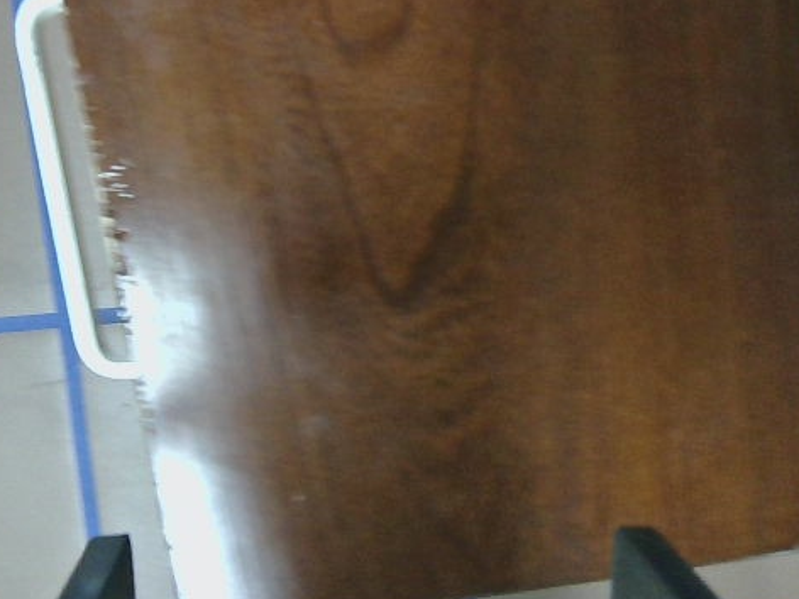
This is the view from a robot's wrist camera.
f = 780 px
Input: How much left-right adjustment before the fingers are lined up with the white metal handle near 43,2 in centimetres? Tell me briefly.
Output: Approximately 16.7 cm left.
Input: How far does the camera sit from the white metal handle near 43,2 in centimetres? Answer in a sentence.
Output: It's 45.4 cm away.
Input: As seen by the hand camera, should the hand move up or down to line up on the white metal handle near 43,2? Tell me briefly.
Output: Up, in the image.
